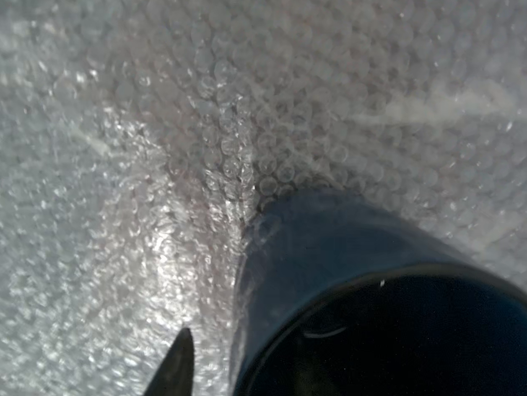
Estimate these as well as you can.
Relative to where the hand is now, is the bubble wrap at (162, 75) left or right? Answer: The bubble wrap at (162, 75) lies to the gripper's left.
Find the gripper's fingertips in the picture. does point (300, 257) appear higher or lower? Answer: In the picture, point (300, 257) appears higher than the gripper's fingertips.
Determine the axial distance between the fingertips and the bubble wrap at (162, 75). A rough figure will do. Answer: The approach depth from the fingertips to the bubble wrap at (162, 75) is about 8 centimeters.
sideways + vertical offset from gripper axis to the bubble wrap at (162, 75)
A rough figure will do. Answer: The alignment correction needed for the bubble wrap at (162, 75) in the tool frame is 4 centimeters left and 7 centimeters up.
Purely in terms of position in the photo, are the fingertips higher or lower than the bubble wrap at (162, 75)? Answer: In the photo, the fingertips appear lower than the bubble wrap at (162, 75).
